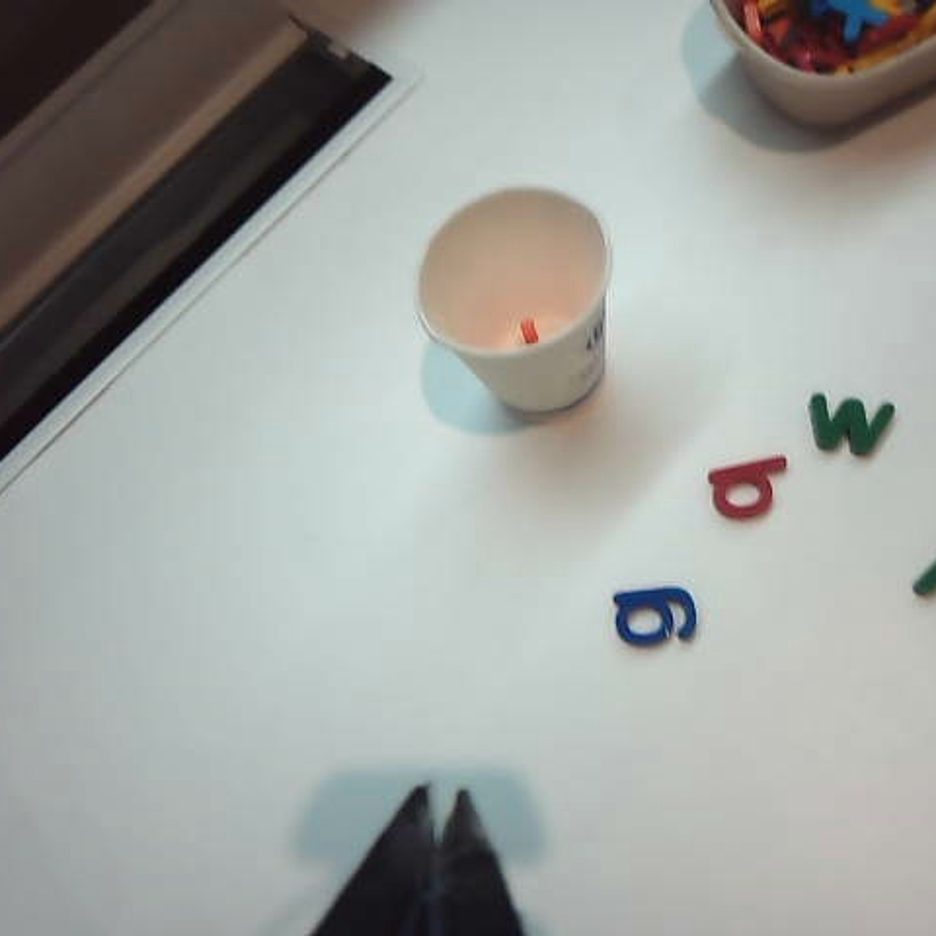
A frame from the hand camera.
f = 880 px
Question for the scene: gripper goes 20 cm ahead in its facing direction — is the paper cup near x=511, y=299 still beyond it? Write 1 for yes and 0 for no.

1

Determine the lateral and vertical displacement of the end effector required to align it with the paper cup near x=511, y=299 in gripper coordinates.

0.1 cm to the right; 4.0 cm down

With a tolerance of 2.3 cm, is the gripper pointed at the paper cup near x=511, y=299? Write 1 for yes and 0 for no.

0

